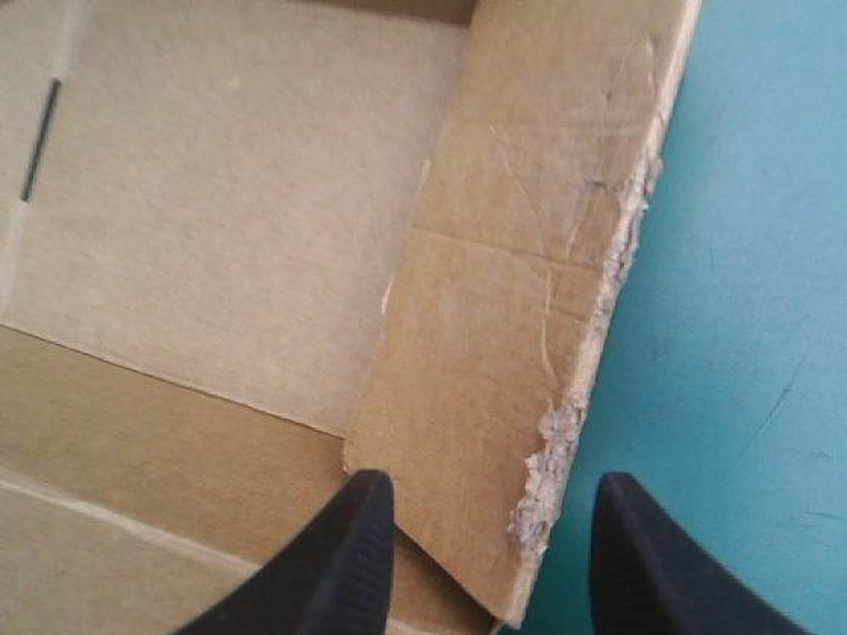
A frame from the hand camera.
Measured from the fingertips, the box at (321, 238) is 22.4 centimeters away.
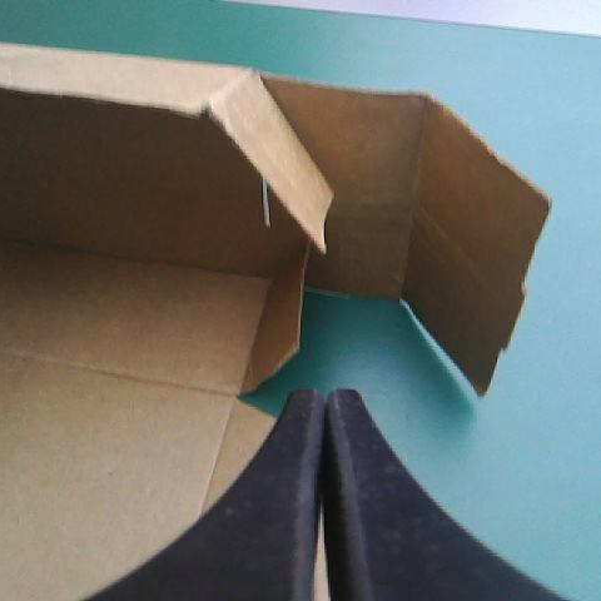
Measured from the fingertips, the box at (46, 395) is 34.5 centimeters away.
